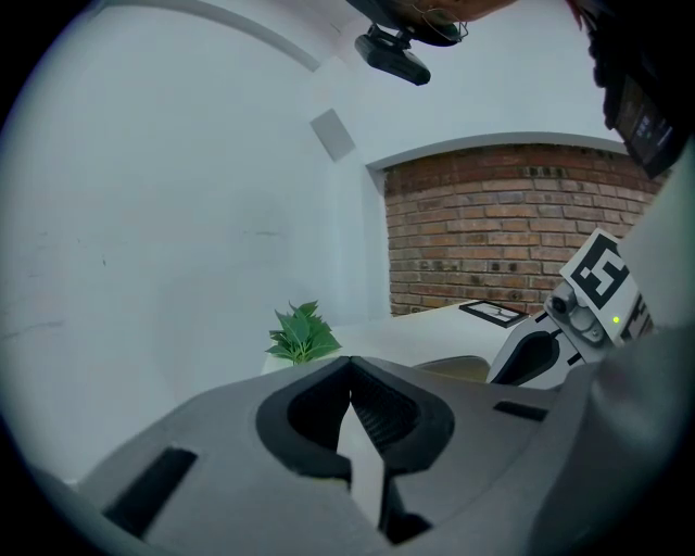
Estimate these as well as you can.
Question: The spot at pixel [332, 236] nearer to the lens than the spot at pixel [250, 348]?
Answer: No

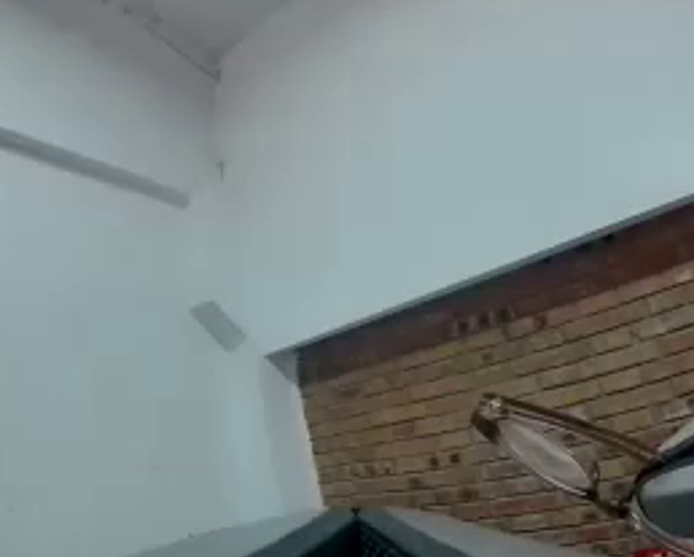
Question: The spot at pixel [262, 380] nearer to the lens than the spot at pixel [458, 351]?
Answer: No

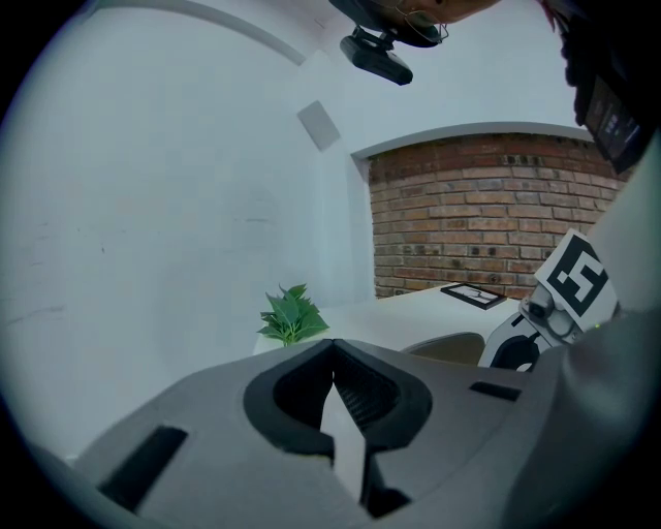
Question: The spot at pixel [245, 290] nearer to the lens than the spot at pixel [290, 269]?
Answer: Yes

